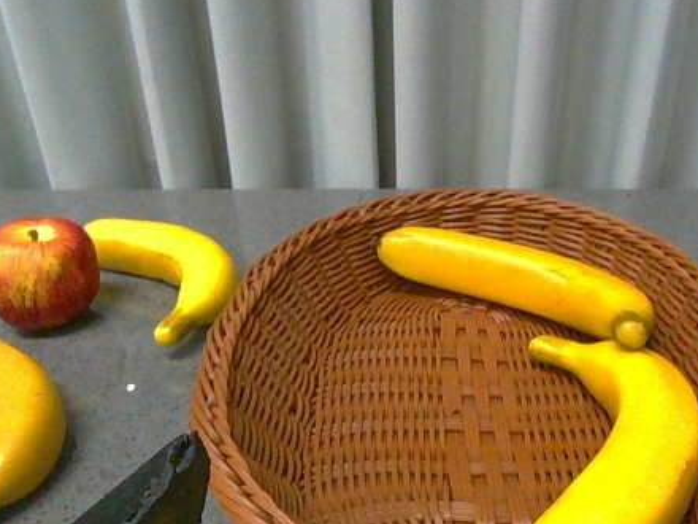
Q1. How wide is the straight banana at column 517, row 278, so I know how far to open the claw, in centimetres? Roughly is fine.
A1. Around 4cm, I'd say.

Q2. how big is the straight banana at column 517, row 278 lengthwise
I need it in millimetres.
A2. Best guess, 174mm.

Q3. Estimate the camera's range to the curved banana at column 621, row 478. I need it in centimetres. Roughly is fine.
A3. Its depth is about 24cm.

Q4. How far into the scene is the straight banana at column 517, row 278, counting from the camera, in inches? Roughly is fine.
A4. It's about 15in away.

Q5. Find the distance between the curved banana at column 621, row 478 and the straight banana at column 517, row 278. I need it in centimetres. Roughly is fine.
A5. Best guess: 17cm.

